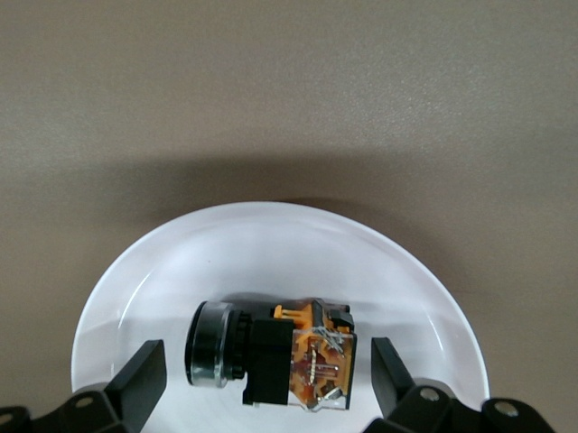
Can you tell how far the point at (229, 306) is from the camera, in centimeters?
15.3
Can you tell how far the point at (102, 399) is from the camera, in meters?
0.105
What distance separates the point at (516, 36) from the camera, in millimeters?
136
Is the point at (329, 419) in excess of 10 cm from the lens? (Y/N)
Y.
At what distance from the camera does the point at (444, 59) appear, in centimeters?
14.0
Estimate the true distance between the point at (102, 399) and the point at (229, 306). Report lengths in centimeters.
5.9
